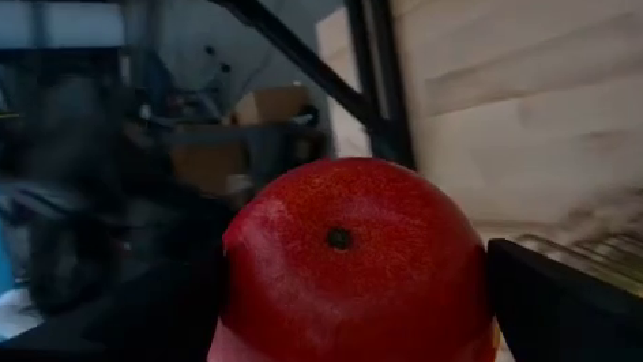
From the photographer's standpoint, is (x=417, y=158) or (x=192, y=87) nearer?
(x=417, y=158)

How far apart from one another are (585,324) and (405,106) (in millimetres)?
541

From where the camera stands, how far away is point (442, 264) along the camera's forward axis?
0.094 metres

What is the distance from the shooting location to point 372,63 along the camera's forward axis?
2.036ft

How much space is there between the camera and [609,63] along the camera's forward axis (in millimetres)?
369

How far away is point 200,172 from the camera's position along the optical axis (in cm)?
236.3

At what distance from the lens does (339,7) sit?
682 millimetres

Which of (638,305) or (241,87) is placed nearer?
(638,305)

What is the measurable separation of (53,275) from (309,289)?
257mm

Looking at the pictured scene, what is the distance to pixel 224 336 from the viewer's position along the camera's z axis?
0.317ft

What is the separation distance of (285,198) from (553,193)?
401mm

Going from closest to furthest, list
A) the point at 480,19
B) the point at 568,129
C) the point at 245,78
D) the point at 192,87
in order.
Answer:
1. the point at 568,129
2. the point at 480,19
3. the point at 245,78
4. the point at 192,87

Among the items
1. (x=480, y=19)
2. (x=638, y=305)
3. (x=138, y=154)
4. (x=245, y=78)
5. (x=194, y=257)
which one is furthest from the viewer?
(x=245, y=78)

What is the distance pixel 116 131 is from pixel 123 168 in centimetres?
2.2

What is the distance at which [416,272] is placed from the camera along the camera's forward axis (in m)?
0.092

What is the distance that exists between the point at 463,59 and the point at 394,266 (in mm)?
459

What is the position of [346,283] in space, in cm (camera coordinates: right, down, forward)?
(0.5, 2.1, 9.1)

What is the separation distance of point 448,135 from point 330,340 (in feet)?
1.580

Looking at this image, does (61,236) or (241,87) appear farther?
(241,87)

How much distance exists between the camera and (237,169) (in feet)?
7.958

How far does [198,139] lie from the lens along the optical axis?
2.344 m

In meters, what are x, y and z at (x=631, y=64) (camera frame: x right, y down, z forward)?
(0.252, -0.095, 0.355)

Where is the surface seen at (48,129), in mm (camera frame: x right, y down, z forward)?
(-152, -28, 245)
